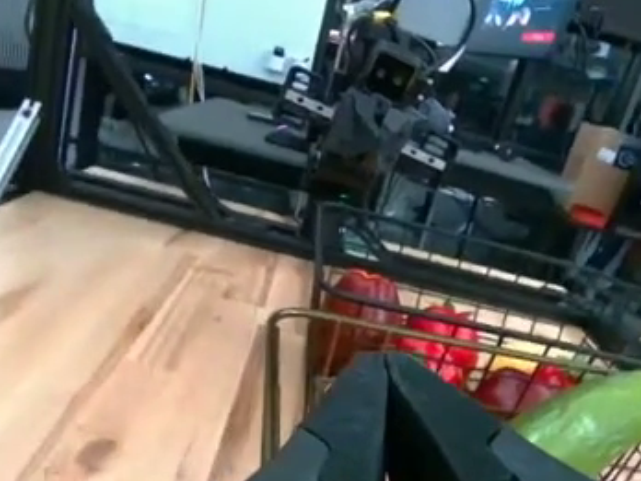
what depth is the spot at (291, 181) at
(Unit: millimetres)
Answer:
Approx. 1091 millimetres
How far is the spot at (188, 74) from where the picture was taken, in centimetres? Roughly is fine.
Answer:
Approx. 332 centimetres
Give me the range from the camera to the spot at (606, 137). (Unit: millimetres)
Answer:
Approx. 2341 millimetres
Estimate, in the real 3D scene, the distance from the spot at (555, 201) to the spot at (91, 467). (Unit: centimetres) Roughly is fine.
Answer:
Approx. 100 centimetres
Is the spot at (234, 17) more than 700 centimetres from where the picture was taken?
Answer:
No
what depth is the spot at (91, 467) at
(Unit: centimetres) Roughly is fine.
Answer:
Approx. 33 centimetres
